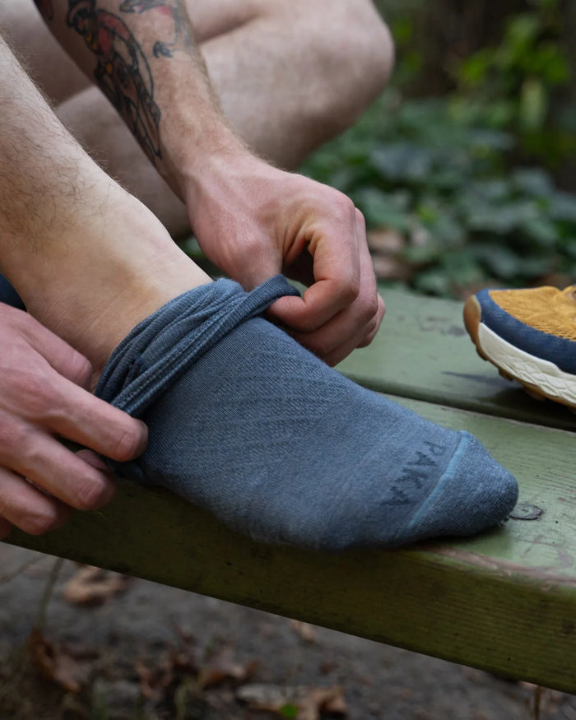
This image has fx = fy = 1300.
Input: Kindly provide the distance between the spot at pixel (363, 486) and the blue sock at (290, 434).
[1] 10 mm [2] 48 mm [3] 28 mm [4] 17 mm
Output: 2
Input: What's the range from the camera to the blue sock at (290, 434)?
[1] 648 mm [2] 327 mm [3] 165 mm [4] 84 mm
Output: 1
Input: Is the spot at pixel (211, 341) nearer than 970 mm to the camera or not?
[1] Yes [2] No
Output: 1
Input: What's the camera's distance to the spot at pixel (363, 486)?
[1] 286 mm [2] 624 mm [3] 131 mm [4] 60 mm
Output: 2
